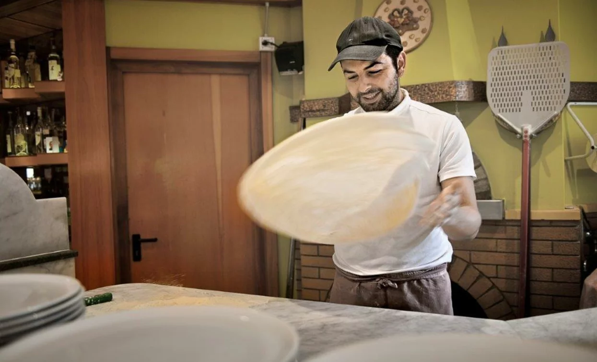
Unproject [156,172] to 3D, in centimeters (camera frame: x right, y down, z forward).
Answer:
(-97, -6, 315)

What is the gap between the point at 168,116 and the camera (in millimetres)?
3146

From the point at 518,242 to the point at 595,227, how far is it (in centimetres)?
53

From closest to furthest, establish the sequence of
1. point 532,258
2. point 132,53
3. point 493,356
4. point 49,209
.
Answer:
1. point 493,356
2. point 49,209
3. point 532,258
4. point 132,53

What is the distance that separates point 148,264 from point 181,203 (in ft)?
1.55

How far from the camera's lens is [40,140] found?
3.27m

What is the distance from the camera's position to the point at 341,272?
155 cm

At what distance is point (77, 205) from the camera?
9.76 ft

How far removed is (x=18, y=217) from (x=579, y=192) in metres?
2.78

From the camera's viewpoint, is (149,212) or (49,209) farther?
(149,212)

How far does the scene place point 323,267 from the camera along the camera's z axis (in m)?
2.99

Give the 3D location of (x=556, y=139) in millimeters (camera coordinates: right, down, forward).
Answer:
(1413, -229, 2523)

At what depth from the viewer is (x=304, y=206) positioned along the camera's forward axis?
100 cm

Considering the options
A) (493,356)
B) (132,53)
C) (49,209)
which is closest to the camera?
(493,356)

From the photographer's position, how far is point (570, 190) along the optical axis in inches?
104

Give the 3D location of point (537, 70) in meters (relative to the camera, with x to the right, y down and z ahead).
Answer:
(1.27, -0.59, 2.45)

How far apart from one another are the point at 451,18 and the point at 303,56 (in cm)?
94

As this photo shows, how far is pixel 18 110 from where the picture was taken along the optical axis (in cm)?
343

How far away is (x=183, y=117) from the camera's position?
3160 millimetres

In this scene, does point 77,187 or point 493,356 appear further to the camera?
point 77,187

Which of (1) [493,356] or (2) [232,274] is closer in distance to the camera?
(1) [493,356]

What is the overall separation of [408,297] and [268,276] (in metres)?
1.90

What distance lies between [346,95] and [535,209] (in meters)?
1.27
